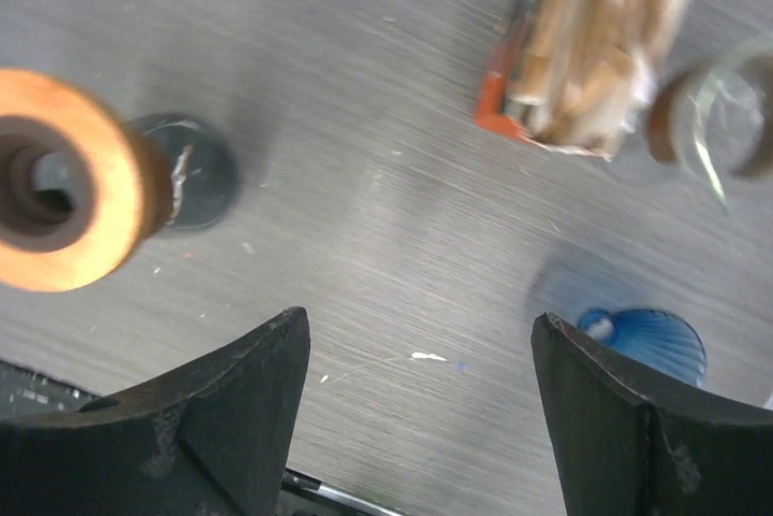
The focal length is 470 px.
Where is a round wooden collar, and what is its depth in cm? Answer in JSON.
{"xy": [54, 246], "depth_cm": 21.4}
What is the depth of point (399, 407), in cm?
39.9
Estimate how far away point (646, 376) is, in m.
0.090
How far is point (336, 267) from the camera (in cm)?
36.7
